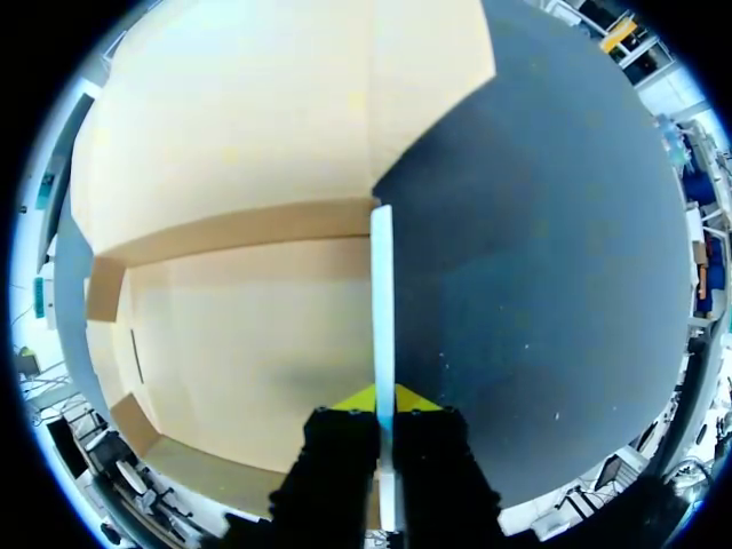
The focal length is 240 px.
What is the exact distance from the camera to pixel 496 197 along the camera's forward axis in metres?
0.106

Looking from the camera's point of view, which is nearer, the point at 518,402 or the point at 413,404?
the point at 413,404

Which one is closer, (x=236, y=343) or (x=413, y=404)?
(x=413, y=404)

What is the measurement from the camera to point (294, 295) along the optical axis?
104 mm

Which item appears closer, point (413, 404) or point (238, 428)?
point (413, 404)

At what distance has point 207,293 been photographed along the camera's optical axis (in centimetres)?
10.4

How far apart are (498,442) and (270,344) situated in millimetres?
140

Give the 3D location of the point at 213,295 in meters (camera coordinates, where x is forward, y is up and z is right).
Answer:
(0.104, -0.001, -0.089)

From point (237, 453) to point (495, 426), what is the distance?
0.534ft

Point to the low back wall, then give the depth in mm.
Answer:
(240, 230), 99 mm

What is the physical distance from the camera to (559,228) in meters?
0.107

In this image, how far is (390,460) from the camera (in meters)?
0.074

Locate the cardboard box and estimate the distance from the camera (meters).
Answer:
(240, 344), 0.105 meters

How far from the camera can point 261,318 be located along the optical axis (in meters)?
0.105

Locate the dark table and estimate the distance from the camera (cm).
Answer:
(549, 286), 10.8 cm

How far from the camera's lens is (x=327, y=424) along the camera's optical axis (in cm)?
6.6

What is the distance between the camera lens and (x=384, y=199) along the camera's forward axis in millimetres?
105

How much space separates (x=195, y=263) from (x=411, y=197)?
4.79 inches

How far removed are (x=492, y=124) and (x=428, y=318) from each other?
0.393 feet

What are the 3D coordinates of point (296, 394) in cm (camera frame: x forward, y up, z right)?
(10.7, -5.0, -4.3)
